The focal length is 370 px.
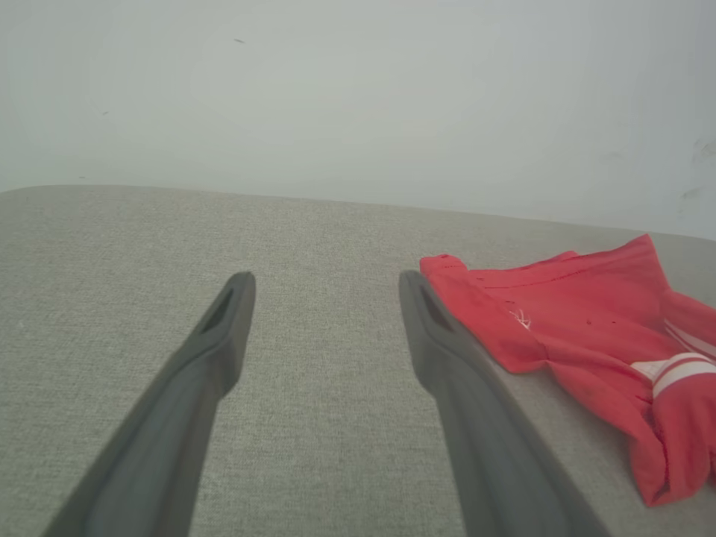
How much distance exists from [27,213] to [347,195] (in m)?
0.439

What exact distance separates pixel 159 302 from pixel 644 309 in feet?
1.239

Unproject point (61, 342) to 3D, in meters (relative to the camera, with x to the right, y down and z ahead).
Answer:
(-0.189, 0.048, 0.219)

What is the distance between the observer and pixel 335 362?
0.239 meters

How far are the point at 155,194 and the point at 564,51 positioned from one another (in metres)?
0.621

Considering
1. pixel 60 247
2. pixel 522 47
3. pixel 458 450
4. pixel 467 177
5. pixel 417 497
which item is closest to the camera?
pixel 458 450

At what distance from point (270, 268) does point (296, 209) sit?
0.142 metres

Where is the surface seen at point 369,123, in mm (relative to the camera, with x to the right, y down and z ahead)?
(17, -231, 575)

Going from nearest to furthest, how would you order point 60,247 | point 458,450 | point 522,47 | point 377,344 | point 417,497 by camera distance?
point 458,450, point 417,497, point 377,344, point 60,247, point 522,47

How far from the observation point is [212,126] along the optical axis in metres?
0.552

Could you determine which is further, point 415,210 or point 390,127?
point 390,127

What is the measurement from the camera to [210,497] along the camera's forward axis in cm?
16.9

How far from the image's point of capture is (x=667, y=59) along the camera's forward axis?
566 mm

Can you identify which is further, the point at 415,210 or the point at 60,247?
the point at 415,210

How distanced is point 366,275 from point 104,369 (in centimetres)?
20.2

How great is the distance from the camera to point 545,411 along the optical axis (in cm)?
23.6

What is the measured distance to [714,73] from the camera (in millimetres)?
584

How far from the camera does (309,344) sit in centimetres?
24.7

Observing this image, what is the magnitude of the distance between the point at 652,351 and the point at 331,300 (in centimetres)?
23.4

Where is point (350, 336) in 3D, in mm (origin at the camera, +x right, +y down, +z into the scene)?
(-6, 48, 259)

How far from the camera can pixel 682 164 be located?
2.192 ft

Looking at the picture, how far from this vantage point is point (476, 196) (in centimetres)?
66.5
